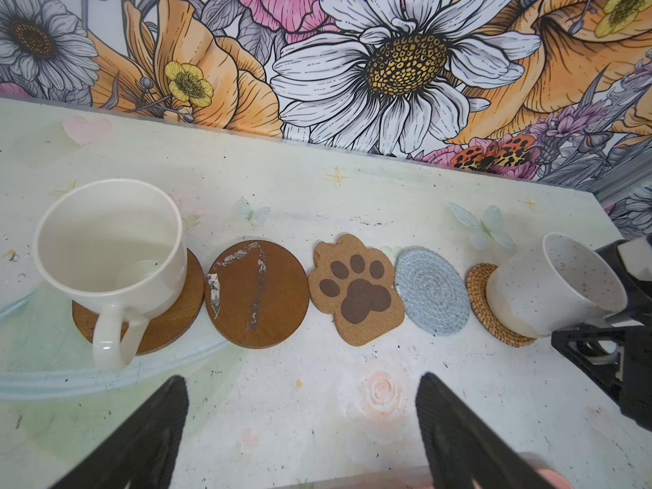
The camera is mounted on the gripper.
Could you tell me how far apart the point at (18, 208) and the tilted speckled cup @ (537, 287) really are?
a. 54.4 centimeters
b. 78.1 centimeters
a
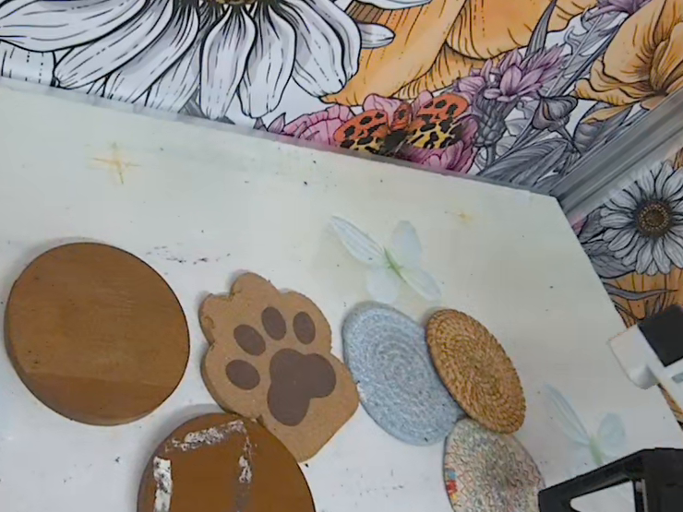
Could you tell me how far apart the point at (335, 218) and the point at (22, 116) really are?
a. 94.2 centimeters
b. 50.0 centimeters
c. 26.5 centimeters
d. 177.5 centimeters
c
